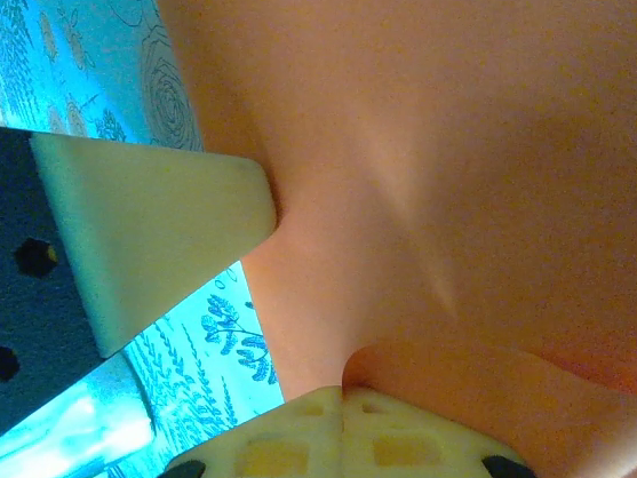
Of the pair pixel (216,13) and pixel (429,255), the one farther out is pixel (216,13).
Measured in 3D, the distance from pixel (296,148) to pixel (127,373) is 23.1 centimeters.
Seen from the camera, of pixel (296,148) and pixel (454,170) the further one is pixel (296,148).
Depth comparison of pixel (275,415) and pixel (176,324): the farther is pixel (176,324).
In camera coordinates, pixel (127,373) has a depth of 26.3 centimeters.
